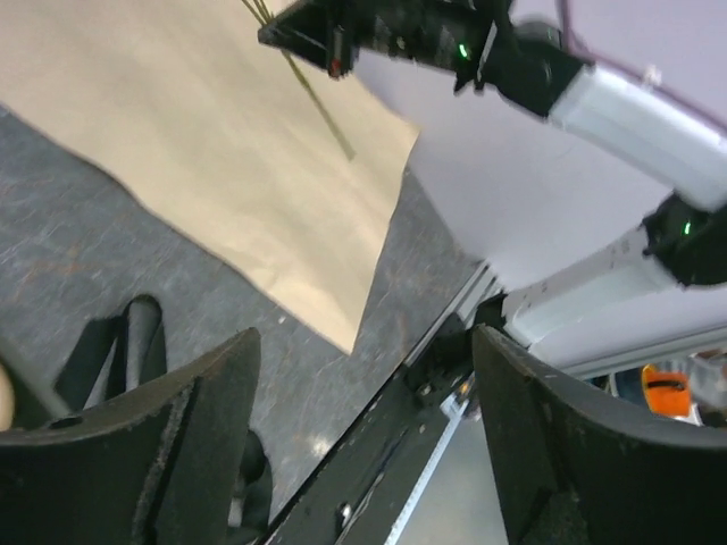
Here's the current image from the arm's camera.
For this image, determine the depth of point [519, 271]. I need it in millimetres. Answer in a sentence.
From where the picture was taken, point [519, 271] is about 917 mm away.
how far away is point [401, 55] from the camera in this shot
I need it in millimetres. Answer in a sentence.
From the lens, point [401, 55] is about 391 mm away.
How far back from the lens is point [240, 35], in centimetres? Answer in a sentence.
From the viewpoint of this photo, point [240, 35] is 65.7 cm away.
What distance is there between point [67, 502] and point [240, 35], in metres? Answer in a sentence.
The distance of point [67, 502] from point [240, 35] is about 0.731 m.
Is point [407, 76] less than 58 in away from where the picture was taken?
yes
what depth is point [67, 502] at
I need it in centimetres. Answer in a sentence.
Point [67, 502] appears at a camera distance of 5.6 cm.
